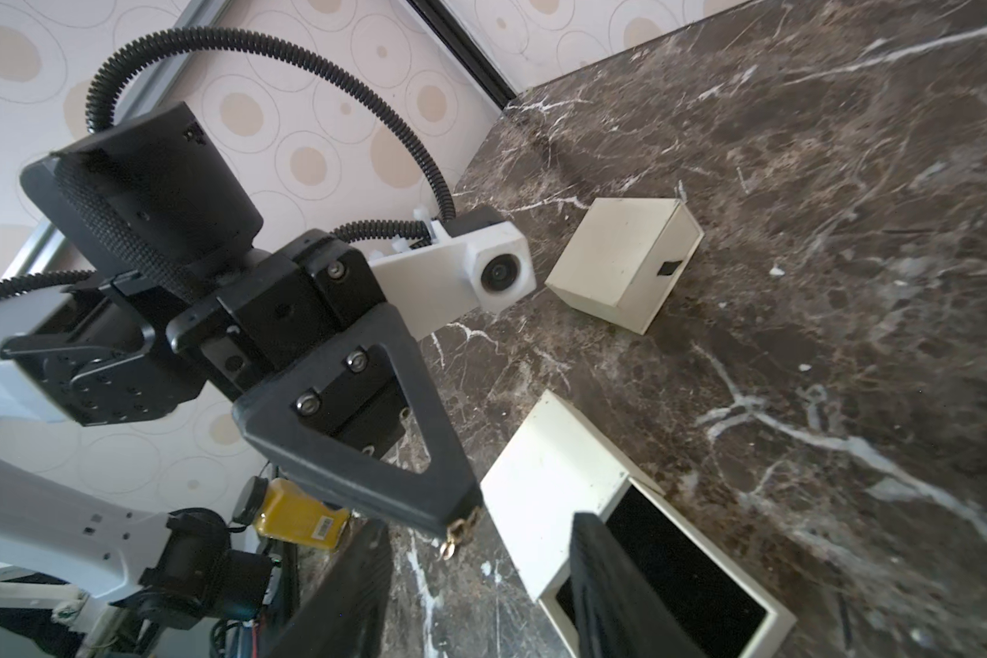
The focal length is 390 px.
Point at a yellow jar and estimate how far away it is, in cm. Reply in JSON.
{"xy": [288, 515], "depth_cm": 39.5}
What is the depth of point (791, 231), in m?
0.225
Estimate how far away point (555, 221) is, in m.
0.412
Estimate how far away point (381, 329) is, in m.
0.151
